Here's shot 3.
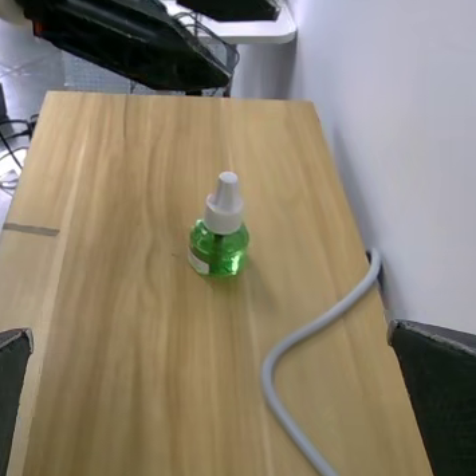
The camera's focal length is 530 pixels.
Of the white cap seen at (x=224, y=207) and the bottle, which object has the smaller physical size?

white cap

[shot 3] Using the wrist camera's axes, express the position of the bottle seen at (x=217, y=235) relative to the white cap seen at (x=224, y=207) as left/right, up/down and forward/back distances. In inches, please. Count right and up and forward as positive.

[-0.1, -0.7, 0.5]

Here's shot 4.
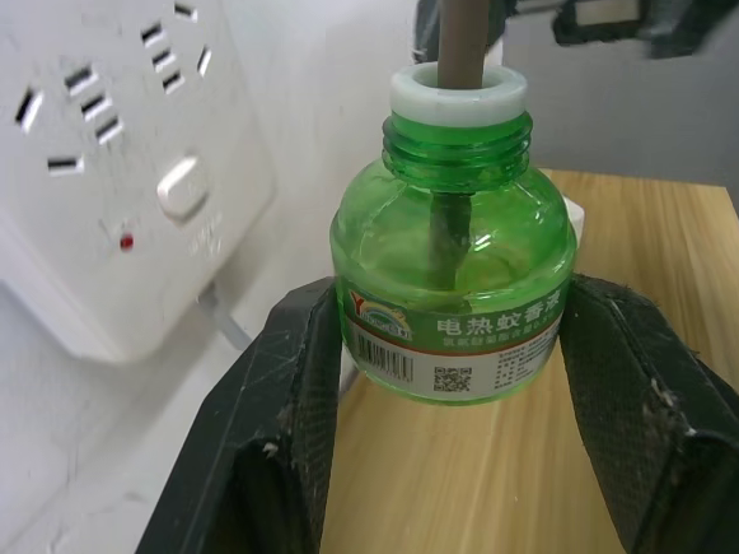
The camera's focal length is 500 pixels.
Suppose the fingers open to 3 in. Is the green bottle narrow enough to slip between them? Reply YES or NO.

YES

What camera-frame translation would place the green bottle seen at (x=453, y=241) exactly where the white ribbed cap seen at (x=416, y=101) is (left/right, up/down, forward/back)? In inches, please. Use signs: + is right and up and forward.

[-0.2, 0.8, -0.2]

